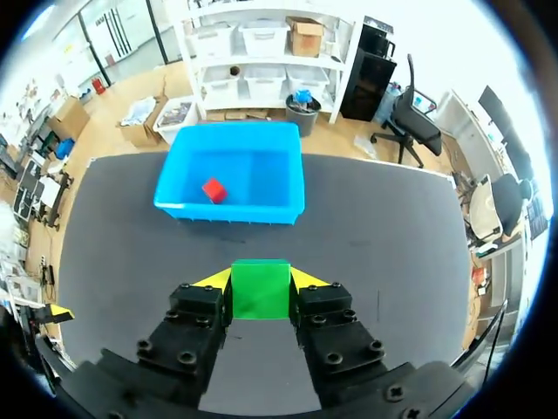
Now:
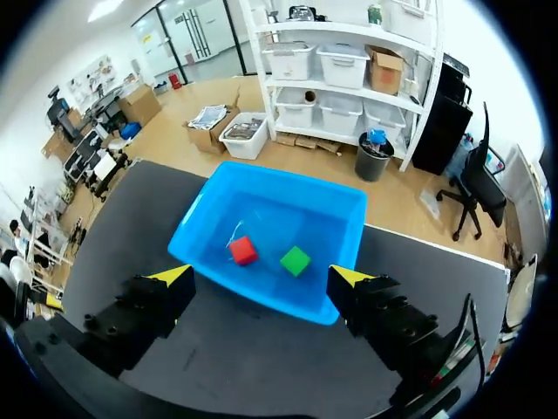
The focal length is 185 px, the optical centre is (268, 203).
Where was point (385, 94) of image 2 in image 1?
[307, 57]
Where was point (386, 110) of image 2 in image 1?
[309, 72]
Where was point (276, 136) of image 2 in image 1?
[206, 115]
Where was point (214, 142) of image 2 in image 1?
[149, 134]
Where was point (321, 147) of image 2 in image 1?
[250, 115]
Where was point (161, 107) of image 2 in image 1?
[90, 116]
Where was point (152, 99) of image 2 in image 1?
[79, 109]
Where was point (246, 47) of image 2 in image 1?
[166, 36]
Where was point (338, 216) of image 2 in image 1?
[280, 149]
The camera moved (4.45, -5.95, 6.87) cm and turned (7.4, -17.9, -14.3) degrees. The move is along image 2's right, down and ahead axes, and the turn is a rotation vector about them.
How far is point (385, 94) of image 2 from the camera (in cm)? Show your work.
Same point in image 1: (307, 57)
Lens distortion: too large to triangulate
Depth by eye ≈ 78.0 cm
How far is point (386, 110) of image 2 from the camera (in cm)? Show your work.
Same point in image 1: (309, 72)
Lens distortion: too large to triangulate
Depth by eye ≈ 103.9 cm
